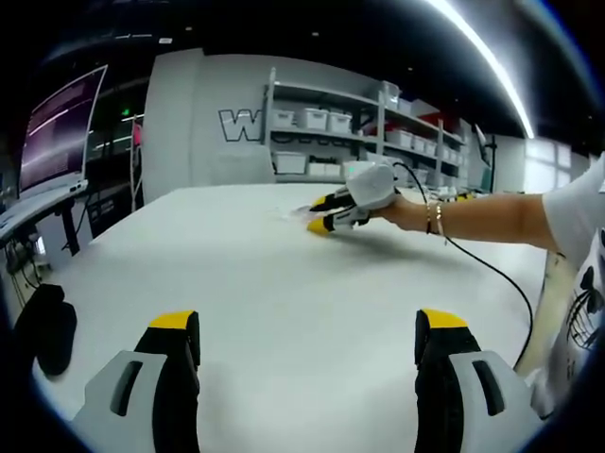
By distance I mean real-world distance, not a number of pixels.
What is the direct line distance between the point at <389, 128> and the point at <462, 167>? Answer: 2.28 metres
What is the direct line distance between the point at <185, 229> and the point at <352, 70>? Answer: 3.34 metres
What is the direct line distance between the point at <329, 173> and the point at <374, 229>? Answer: 2.12 metres
